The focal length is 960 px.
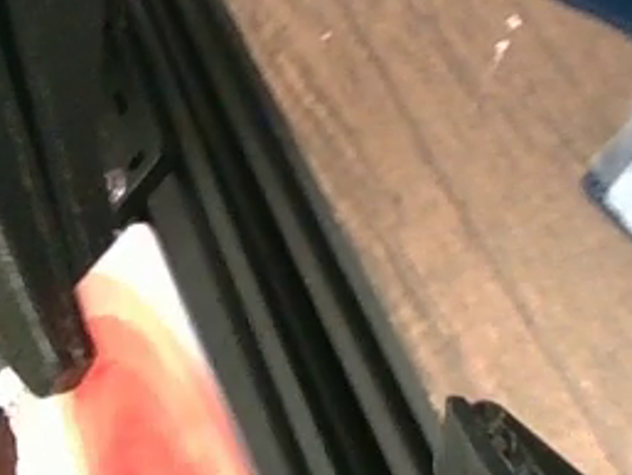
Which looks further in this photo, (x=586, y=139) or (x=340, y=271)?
(x=340, y=271)

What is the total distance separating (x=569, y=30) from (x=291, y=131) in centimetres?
11.7

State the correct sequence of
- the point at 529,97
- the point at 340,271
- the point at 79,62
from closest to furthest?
the point at 79,62, the point at 529,97, the point at 340,271

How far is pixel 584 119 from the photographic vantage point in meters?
0.286

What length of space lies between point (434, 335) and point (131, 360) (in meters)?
0.198

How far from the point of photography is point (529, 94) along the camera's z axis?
299 millimetres

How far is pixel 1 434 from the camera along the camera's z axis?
0.097m

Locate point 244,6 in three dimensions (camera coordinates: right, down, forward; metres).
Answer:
(-0.030, -0.098, 0.399)

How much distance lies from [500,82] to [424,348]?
0.087 meters

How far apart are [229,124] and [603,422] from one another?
0.627ft

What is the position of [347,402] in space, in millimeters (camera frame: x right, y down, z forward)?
(10, 54, 332)

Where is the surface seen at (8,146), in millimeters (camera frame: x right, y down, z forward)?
(-42, -12, 128)

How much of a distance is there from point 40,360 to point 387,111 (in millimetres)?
223

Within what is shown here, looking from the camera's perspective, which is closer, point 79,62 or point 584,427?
point 79,62

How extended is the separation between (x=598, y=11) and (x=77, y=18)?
0.513 feet

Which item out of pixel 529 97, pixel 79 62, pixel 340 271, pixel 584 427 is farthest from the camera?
pixel 340 271

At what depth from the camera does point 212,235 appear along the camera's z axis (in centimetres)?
39.0

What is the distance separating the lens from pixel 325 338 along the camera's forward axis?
342mm

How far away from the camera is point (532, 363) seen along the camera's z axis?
0.287m

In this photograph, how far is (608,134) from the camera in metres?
0.279

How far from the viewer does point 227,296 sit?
0.379m

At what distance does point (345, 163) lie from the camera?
0.347 metres
